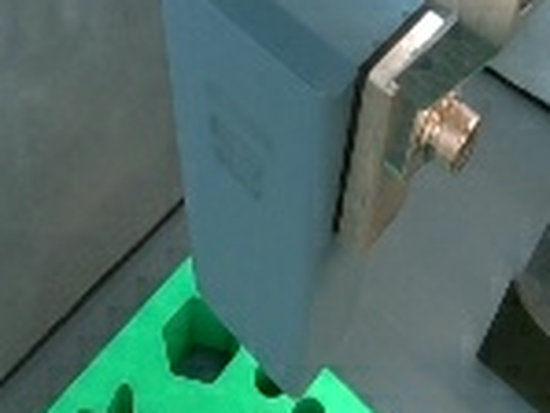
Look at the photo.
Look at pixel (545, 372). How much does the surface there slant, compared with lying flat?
90°.
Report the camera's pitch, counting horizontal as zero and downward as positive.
47°.
